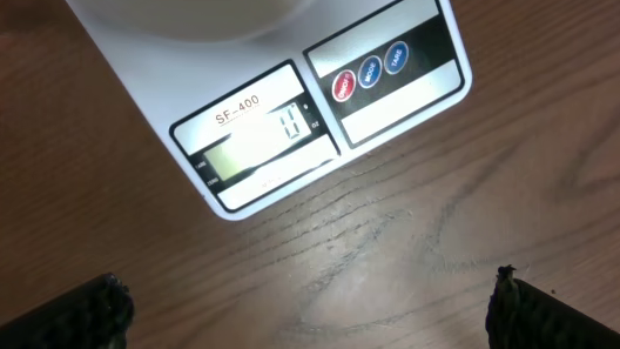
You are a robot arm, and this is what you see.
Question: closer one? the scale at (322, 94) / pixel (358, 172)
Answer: the scale at (322, 94)

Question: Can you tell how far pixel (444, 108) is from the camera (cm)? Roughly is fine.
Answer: approx. 20 cm

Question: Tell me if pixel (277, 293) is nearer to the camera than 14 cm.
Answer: no

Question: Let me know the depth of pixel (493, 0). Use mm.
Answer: approx. 198 mm

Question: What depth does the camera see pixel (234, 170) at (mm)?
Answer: approx. 192 mm

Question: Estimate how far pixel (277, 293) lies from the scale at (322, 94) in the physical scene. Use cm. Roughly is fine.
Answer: approx. 13 cm

